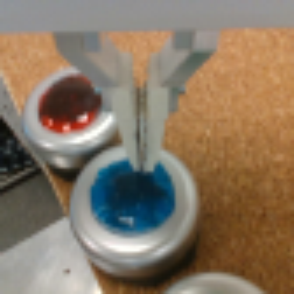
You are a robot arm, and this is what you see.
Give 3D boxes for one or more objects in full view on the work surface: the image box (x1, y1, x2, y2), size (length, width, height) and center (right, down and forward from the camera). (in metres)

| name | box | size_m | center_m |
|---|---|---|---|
| round silver object | [70, 147, 200, 280] | [0.064, 0.061, 0.043] | [-0.004, 0.038, 0.198] |
| round silver object | [21, 66, 116, 172] | [0.063, 0.050, 0.040] | [-0.049, -0.010, 0.239] |

